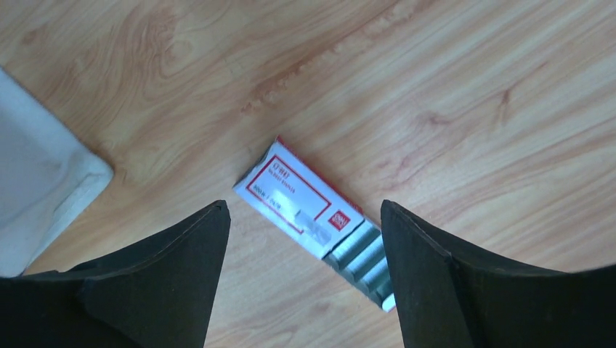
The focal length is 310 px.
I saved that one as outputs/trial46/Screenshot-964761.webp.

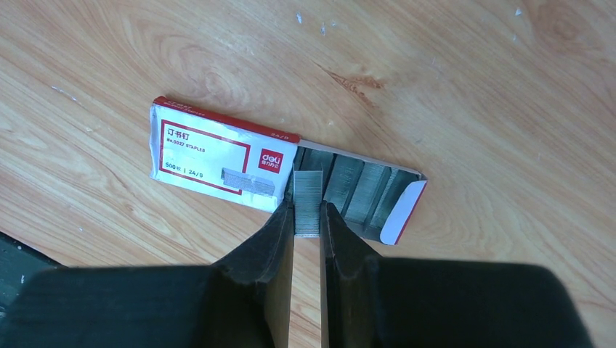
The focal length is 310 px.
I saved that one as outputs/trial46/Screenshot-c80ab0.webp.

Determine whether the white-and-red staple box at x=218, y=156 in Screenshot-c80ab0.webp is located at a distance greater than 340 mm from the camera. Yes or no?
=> No.
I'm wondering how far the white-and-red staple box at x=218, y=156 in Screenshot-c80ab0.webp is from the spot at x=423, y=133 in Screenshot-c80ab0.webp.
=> About 93 mm.
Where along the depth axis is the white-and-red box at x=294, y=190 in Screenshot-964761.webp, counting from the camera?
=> About 178 mm.
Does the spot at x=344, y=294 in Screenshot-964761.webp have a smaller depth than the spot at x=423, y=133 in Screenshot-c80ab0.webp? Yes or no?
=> No.
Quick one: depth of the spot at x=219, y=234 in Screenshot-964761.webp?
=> About 133 mm.
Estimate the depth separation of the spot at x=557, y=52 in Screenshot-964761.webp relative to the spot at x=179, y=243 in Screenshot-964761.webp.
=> About 68 mm.
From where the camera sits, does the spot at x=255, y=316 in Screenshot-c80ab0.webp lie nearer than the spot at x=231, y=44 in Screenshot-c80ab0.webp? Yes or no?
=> Yes.
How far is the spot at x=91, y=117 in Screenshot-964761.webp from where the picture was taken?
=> About 180 mm.
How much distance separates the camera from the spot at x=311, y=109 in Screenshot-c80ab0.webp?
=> About 141 mm.
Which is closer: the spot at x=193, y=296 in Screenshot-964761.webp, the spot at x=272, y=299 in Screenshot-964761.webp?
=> The spot at x=193, y=296 in Screenshot-964761.webp.
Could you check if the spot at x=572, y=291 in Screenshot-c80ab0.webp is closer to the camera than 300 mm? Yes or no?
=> Yes.
